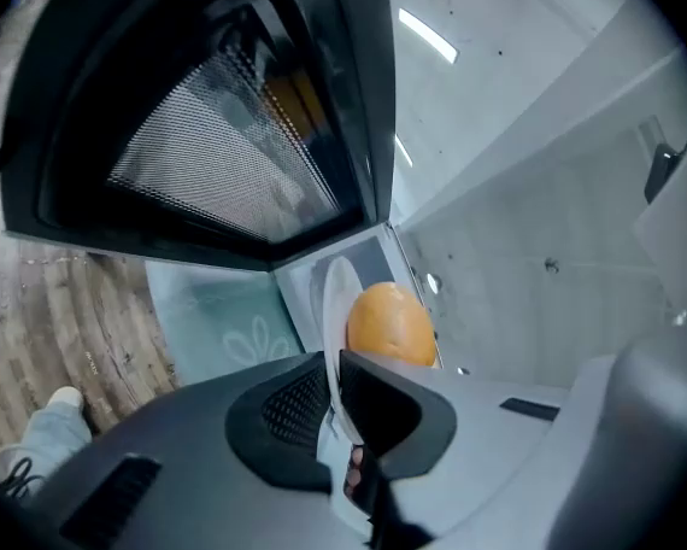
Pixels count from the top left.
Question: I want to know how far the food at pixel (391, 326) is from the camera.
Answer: 4.5 inches

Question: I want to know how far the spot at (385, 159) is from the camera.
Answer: 5.2 inches

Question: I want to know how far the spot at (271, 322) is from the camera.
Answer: 12.1 inches

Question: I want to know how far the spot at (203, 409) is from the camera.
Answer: 1.6 inches

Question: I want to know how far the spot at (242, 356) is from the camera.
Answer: 8.7 inches

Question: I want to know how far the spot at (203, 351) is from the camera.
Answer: 6.9 inches

